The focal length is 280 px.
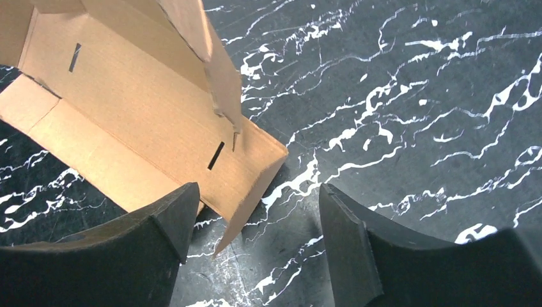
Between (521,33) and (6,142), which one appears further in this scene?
(6,142)

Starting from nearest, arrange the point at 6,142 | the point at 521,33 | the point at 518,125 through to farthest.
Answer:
the point at 518,125 → the point at 521,33 → the point at 6,142

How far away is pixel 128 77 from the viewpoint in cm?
25.5

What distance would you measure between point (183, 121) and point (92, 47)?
0.12 meters

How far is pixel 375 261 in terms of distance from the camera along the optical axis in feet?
0.24

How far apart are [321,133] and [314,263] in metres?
0.12

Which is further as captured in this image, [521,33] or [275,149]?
[521,33]

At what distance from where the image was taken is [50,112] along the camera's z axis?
0.27 metres

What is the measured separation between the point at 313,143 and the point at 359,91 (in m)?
0.07

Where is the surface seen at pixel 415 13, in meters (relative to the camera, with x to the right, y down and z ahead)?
(0.149, -0.149, 0.285)

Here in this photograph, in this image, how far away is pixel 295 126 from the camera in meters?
0.27

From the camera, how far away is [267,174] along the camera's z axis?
22.4cm

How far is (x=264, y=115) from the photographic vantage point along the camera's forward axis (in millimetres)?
274

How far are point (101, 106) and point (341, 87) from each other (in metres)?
0.23

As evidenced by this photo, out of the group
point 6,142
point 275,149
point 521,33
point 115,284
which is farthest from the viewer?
point 6,142

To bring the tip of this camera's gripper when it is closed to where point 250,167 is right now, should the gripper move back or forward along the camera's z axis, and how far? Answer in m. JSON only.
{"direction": "forward", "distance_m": 0.085}

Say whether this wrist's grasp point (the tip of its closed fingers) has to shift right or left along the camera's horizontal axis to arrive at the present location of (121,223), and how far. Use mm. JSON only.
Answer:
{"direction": "left", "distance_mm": 41}

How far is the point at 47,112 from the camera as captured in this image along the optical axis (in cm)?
27.4

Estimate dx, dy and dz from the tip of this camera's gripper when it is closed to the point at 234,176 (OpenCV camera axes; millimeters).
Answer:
(-24, 0, 92)

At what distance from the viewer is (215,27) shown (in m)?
0.31

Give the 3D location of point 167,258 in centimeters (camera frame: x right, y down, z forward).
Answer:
(-3.9, 3.9, 10.5)

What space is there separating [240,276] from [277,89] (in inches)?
7.04

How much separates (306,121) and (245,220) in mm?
109

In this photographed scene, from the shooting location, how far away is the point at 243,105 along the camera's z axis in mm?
280

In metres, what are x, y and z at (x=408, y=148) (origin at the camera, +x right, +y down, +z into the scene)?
(0.123, -0.007, 0.249)

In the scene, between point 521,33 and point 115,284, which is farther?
point 521,33

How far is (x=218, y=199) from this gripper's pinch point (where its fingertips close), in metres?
0.11
